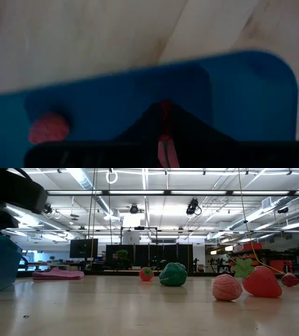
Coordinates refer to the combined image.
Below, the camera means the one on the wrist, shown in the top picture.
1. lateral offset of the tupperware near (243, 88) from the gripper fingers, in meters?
0.067m right or so.
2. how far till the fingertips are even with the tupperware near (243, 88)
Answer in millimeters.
Around 21mm to go.
